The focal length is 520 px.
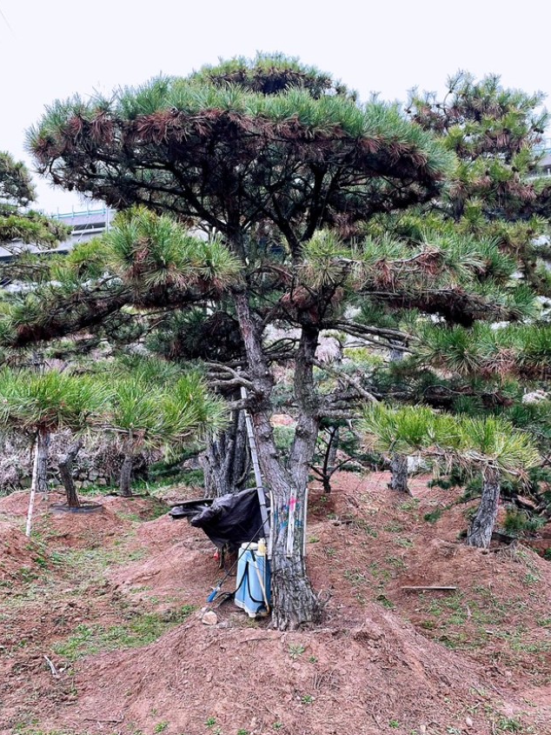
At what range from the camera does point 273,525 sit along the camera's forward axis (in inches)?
143

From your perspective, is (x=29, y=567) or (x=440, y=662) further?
(x=29, y=567)

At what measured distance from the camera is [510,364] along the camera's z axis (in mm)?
2845

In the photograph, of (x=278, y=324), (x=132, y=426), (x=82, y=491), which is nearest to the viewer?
(x=132, y=426)

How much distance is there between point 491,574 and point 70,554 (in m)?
4.88

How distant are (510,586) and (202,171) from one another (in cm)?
429

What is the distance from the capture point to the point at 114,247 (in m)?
2.68

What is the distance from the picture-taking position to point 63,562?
245 inches

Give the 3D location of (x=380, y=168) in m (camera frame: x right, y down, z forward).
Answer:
(0.71, -1.34, 3.43)

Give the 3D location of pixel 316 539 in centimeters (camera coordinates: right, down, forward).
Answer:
(46, 190, 591)

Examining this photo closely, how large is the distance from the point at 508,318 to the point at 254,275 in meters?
1.92

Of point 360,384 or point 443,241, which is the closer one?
point 443,241

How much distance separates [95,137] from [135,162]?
0.41m

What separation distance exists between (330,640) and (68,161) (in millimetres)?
3420

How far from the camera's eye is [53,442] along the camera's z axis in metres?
9.63

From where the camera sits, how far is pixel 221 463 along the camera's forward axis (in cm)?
720

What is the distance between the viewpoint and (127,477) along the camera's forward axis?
10.2 metres

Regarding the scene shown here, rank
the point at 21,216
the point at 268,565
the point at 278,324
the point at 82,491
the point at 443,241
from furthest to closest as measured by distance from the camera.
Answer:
the point at 82,491
the point at 21,216
the point at 278,324
the point at 268,565
the point at 443,241

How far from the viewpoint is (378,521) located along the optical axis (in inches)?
279

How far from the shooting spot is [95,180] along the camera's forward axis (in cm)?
372

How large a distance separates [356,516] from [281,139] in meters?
5.48

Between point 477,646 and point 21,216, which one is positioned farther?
point 21,216

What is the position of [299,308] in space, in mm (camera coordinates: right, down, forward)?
(166, -411, 3573)
